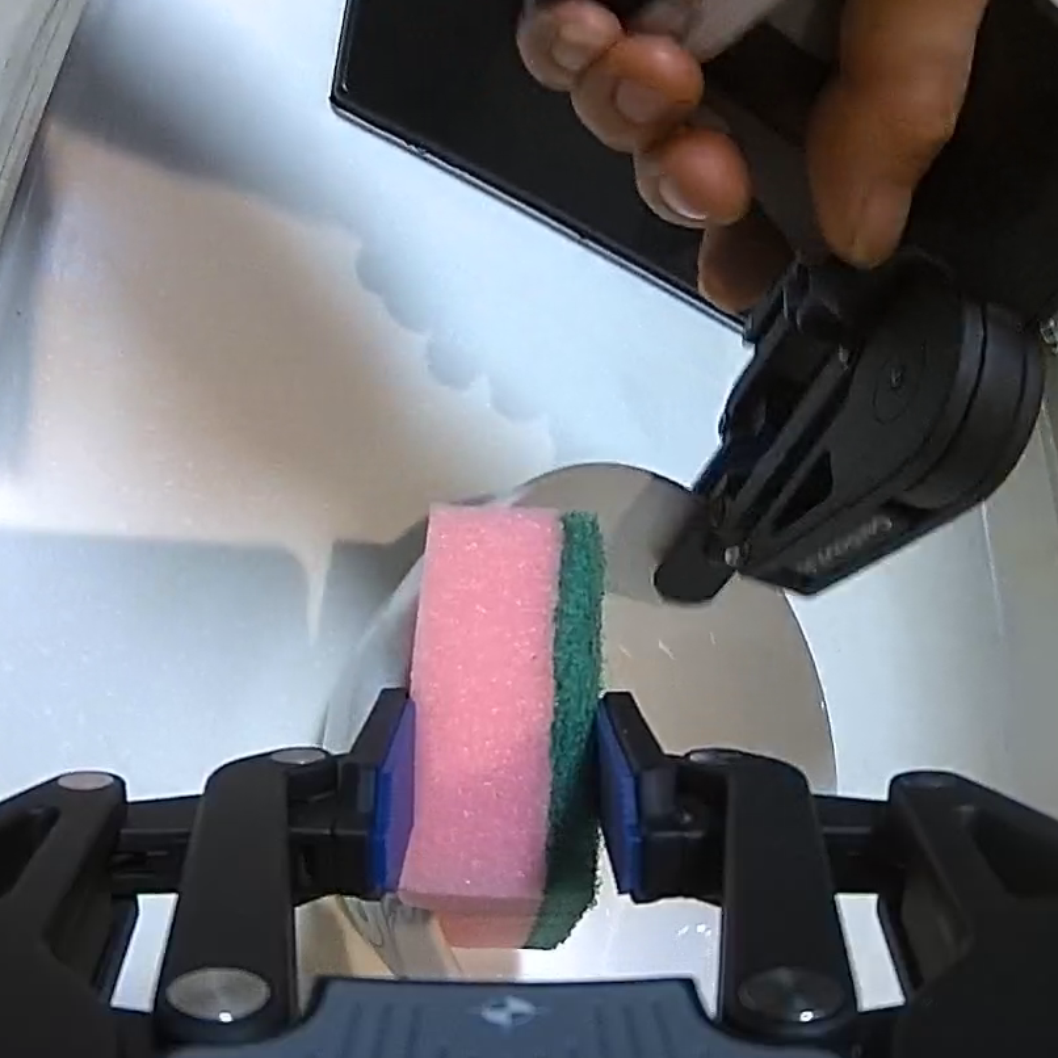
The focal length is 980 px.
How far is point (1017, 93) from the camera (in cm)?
13.1
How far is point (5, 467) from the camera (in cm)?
20.9
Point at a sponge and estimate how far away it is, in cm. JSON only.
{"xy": [500, 859], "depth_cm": 11.8}
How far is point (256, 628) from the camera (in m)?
0.245
